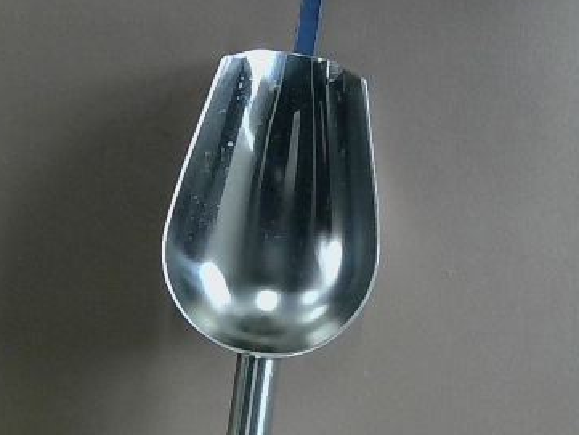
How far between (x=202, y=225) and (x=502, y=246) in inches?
6.04

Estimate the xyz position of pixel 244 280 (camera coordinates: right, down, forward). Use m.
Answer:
(-0.021, 0.029, 0.342)

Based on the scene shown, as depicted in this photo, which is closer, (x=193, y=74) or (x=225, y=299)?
(x=225, y=299)

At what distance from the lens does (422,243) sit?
0.38m

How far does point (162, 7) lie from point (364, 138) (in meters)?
0.12

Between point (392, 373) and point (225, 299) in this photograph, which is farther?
point (392, 373)

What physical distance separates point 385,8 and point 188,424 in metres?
0.23

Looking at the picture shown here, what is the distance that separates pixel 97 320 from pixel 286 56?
0.538 feet

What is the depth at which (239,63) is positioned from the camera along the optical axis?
0.36m

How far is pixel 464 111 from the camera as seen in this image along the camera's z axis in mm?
378

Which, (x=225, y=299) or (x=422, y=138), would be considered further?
(x=422, y=138)

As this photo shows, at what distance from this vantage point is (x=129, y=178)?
0.38 m

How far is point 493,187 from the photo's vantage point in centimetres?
37.8

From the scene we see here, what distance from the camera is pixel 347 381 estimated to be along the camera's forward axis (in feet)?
1.25

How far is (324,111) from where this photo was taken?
1.171 ft

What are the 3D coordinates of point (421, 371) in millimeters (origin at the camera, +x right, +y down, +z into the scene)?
(68, 79, 379)

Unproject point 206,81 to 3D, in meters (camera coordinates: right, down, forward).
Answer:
(-0.042, -0.069, 0.378)

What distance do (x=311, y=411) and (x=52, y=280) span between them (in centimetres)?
15.0

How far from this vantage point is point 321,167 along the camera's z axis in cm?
35.1

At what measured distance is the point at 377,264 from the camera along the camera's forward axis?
14.90 inches

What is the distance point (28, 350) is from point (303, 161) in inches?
6.80
